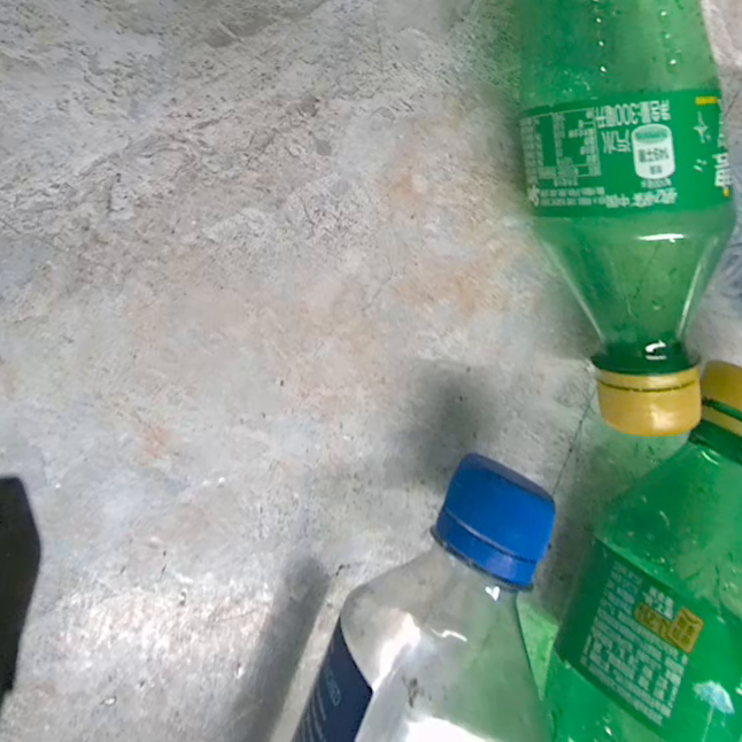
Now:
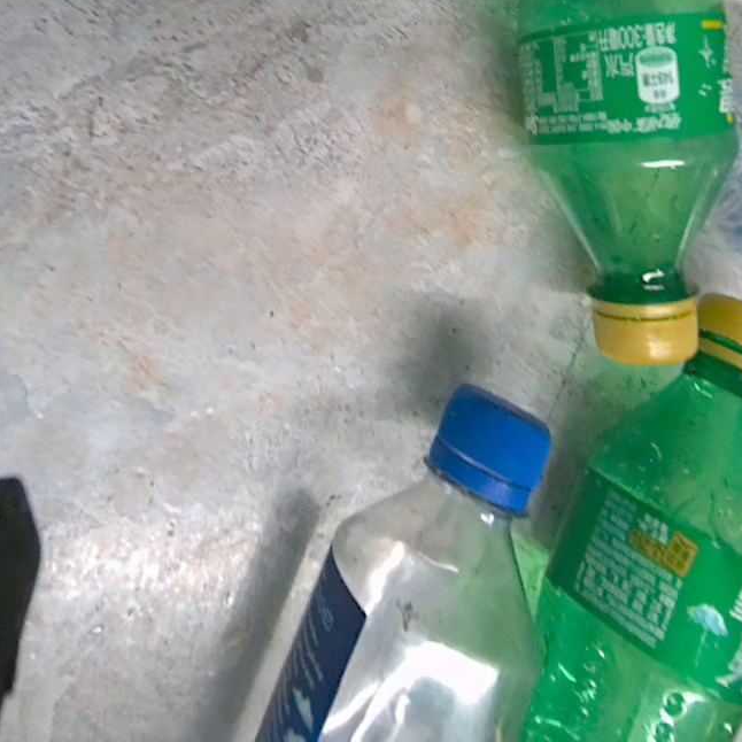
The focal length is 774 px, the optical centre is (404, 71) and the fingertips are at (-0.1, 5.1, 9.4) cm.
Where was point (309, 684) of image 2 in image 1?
out of view
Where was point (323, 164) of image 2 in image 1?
[331, 235]
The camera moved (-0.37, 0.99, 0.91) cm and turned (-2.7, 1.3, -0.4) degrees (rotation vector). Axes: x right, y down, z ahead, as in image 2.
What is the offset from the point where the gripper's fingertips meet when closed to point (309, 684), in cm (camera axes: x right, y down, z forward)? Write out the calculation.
In image 1: out of view, so can't triangulate
Depth by eye ≈ 19.1 cm
Right of the camera ≈ -2.3 cm
Down from the camera ≈ 14.2 cm
Offset = (right, down, depth) - fingertips = (-2.3, 14.2, 19.1) - (-0.1, 5.1, 9.4) = (-2.2, 9.1, 9.7) cm
Between the fingers? no
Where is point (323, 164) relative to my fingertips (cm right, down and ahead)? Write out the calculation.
In image 1: (331, 235)
Lens distortion: small, but non-square pixels can throw off triangulation
Depth by eye ≈ 23.8 cm
Right of the camera ≈ -2.5 cm
Down from the camera ≈ 2.7 cm
Offset = (right, down, depth) - fingertips = (-2.5, 2.7, 23.8) - (-0.1, 5.1, 9.4) = (-2.4, -2.4, 14.4) cm
Between the fingers? no
